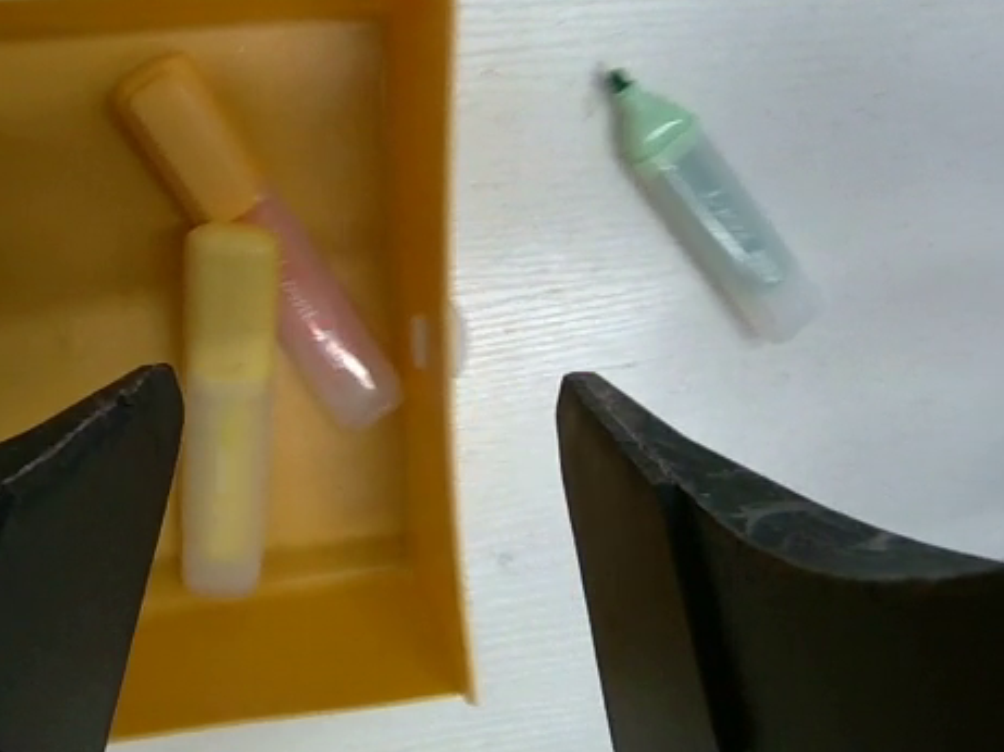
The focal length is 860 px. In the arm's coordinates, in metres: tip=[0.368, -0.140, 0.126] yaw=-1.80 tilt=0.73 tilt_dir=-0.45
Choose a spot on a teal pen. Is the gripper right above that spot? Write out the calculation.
Teal pen: at (685, 177)
Going straight down, the gripper lands at: (318, 295)
Error right in the image ≈ 0.114 m
Error up in the image ≈ 0.031 m
Image right, in the arm's axes = (cos(yaw), sin(yaw)) = (cos(-1.80), sin(-1.80)) = (-0.227, -0.974)
Image up, in the arm's axes = (-sin(yaw), cos(yaw)) = (0.974, -0.227)
Move = error right * image right + error up * image up = 0.114 * (-0.227, -0.974) + 0.031 * (0.974, -0.227) = (0.004, -0.118) m
New position = tip + move = (0.368, -0.140) + (0.004, -0.118) = (0.372, -0.258) m
Distance to move = sqrt(0.004^2 + (-0.118)^2) = 0.118 m
Lined up (within 0.02 m)? 0.118 >= 0.02, so no
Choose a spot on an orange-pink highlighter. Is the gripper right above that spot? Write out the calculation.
Orange-pink highlighter: at (164, 101)
Going straight down, the gripper lands at: (318, 295)
Error right in the image ≈ -0.039 m
Error up in the image ≈ 0.053 m
Image right, in the arm's axes = (cos(yaw), sin(yaw)) = (cos(-1.80), sin(-1.80)) = (-0.227, -0.974)
Image up, in the arm's axes = (-sin(yaw), cos(yaw)) = (0.974, -0.227)
Move = error right * image right + error up * image up = -0.039 * (-0.227, -0.974) + 0.053 * (0.974, -0.227) = (0.060, 0.026) m
New position = tip + move = (0.368, -0.140) + (0.060, 0.026) = (0.428, -0.114) m
Distance to move = sqrt(0.060^2 + 0.026^2) = 0.065 m
Lined up (within 0.02 m)? 0.065 >= 0.02, so no
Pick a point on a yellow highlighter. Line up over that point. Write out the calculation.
Yellow highlighter: at (231, 257)
Going straight down, the gripper lands at: (318, 295)
Error right in the image ≈ -0.024 m
Error up in the image ≈ 0.013 m
Image right, in the arm's axes = (cos(yaw), sin(yaw)) = (cos(-1.80), sin(-1.80)) = (-0.227, -0.974)
Image up, in the arm's axes = (-sin(yaw), cos(yaw)) = (0.974, -0.227)
Move = error right * image right + error up * image up = -0.024 * (-0.227, -0.974) + 0.013 * (0.974, -0.227) = (0.018, 0.020) m
New position = tip + move = (0.368, -0.140) + (0.018, 0.020) = (0.386, -0.120) m
Distance to move = sqrt(0.018^2 + 0.020^2) = 0.027 m
Lined up already (within 0.02 m)? 0.027 >= 0.02, so no
